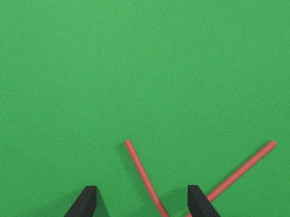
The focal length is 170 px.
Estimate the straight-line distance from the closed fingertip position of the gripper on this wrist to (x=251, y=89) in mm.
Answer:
107

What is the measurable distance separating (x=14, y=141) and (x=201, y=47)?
14.2 centimetres

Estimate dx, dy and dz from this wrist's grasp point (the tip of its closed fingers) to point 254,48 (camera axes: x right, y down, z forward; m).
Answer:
(0.079, -0.102, 0.002)

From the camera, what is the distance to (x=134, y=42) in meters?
0.116

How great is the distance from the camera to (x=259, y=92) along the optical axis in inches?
4.78

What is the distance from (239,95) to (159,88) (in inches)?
2.24

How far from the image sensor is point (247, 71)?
4.75 inches

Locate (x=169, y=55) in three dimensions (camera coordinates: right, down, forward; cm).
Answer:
(1.7, -3.7, 11.8)

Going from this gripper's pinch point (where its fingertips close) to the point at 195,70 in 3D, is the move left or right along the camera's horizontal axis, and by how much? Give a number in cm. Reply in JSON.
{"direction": "right", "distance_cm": 3.7}

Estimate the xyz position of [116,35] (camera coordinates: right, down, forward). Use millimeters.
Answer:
(-19, -49, 116)

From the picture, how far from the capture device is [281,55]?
0.398ft

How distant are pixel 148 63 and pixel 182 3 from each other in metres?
0.047

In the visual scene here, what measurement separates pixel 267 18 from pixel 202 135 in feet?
0.308

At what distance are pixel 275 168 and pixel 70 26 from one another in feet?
0.571

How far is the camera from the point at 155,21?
117 mm

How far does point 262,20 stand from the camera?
12.0 centimetres

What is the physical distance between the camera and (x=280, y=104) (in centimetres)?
12.2

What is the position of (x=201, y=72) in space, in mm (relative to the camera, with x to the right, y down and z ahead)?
(39, -25, 119)

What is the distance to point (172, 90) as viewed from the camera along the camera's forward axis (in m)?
0.119

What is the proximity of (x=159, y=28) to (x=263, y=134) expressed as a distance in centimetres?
10.4

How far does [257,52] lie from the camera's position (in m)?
0.120
